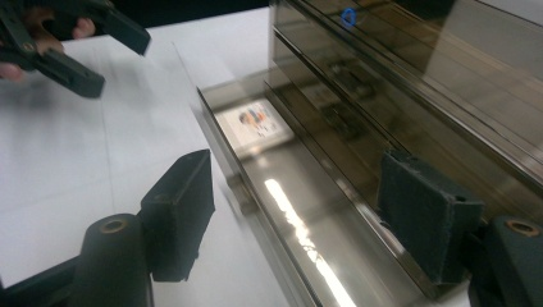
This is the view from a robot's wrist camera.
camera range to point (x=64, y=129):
254 mm
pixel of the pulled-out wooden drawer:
Pulled-out wooden drawer not found
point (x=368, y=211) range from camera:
200 mm
